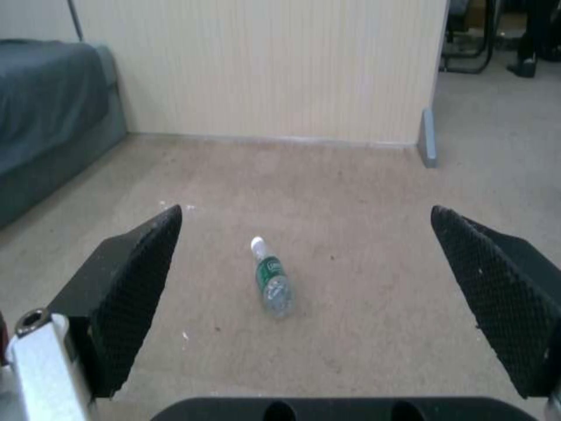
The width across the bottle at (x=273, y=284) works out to 5 centimetres.
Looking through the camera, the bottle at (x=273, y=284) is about 52 centimetres away.
